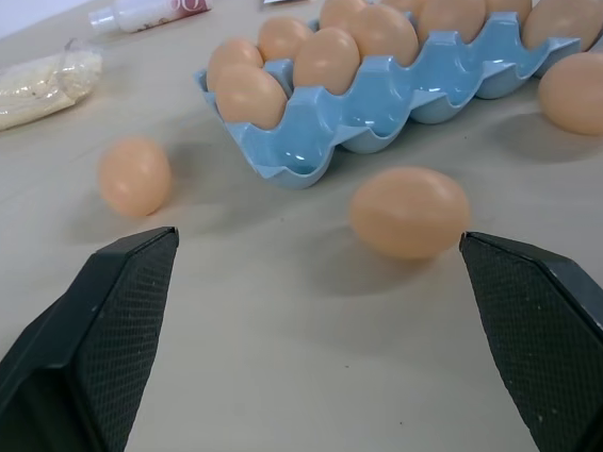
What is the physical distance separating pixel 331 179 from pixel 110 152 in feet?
0.403

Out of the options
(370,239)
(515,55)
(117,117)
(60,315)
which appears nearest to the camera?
(60,315)

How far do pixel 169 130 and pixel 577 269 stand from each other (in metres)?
0.288

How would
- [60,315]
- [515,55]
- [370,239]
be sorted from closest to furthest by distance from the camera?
[60,315] → [370,239] → [515,55]

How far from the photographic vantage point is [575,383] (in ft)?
0.214

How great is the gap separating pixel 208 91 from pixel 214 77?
0.011 m

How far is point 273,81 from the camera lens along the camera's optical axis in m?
0.233

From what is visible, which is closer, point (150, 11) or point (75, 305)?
point (75, 305)

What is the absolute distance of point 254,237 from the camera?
220 mm

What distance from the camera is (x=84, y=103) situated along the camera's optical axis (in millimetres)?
376

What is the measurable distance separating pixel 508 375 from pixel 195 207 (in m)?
0.195

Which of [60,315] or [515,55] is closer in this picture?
[60,315]

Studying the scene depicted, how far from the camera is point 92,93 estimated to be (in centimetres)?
38.6

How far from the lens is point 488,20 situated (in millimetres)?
239

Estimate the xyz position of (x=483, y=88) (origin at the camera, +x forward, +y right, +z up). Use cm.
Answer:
(24.6, 10.6, 8.1)

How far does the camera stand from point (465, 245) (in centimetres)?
10.5

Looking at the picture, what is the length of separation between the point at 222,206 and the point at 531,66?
19.1cm

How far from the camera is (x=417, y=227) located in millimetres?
162

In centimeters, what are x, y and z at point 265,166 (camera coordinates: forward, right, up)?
(21.5, -1.8, 3.1)

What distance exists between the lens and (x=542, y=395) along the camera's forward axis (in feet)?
0.237

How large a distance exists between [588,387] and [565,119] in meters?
0.200

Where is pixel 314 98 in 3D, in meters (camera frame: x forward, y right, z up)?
(0.217, 0.007, 0.067)

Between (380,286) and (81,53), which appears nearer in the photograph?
(380,286)
